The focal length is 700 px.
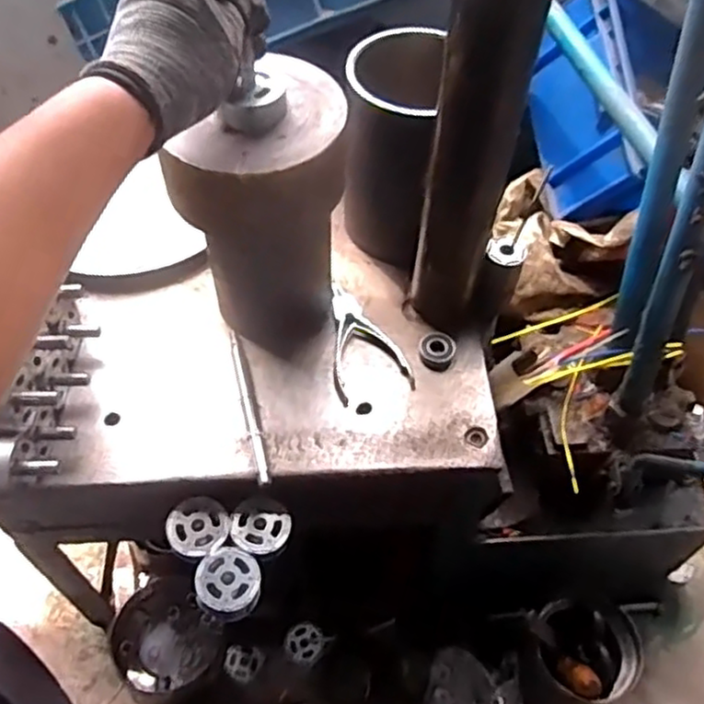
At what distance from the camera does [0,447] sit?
51.3cm

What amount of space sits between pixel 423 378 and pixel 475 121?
243 millimetres

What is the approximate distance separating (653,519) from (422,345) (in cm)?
36.1

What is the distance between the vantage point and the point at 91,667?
0.911 metres

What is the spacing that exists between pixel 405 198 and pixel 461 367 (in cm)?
16.7

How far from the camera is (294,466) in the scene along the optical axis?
600mm

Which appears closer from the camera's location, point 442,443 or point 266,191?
point 266,191

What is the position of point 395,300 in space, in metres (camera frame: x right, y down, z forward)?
(0.044, -0.053, 0.716)

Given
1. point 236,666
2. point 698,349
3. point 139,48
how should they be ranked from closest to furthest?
point 139,48, point 236,666, point 698,349

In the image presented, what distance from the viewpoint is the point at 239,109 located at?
1.681ft

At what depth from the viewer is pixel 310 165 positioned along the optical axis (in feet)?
1.688

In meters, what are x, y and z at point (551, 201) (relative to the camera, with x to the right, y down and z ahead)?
(0.249, -0.188, 0.875)

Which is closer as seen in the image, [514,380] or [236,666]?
[514,380]

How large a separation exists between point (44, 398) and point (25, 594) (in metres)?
0.546

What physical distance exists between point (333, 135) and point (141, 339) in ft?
1.014

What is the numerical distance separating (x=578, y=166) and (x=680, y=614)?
62.6 cm

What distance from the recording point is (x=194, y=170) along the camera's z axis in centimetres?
50.7

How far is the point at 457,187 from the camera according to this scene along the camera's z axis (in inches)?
22.52

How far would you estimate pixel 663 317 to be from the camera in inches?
24.30

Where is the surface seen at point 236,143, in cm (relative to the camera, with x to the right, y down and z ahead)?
(-8.5, -15.3, 51.5)

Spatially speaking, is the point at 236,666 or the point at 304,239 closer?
the point at 304,239

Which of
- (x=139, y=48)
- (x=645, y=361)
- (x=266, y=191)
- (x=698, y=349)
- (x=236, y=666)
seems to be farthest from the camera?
(x=698, y=349)

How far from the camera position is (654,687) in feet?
3.005
